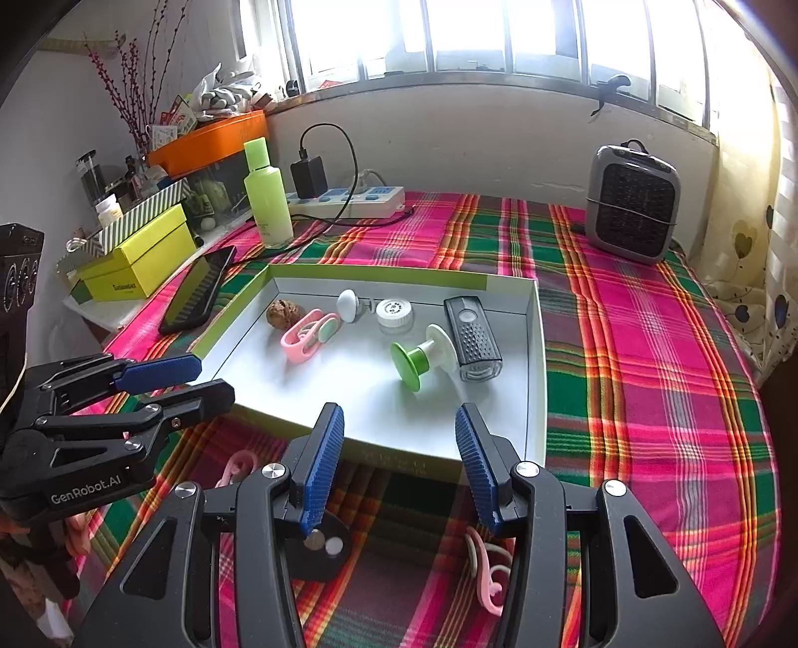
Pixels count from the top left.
Prompt: Would a ruler show the dark grater as wider than 3 in? (Y/N)
Response: N

Prompt: Estimate how far the dark grater at x=473, y=336 lies from the round black disc at x=324, y=551 in the physical scene.
Response: approximately 6.0 in

